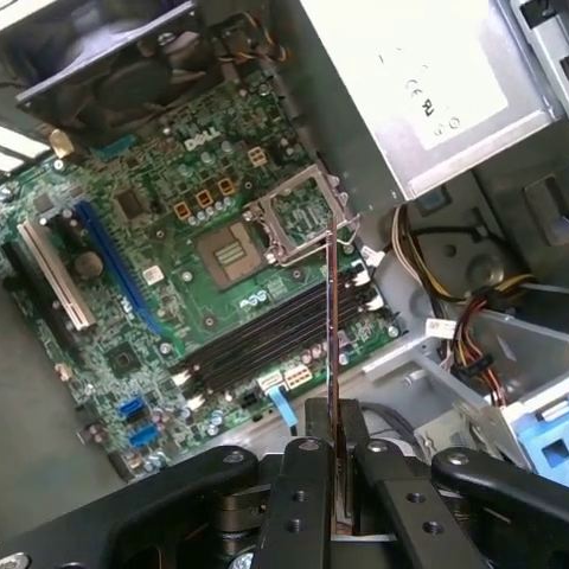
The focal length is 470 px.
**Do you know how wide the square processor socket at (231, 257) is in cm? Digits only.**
4

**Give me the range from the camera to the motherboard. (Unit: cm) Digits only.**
35

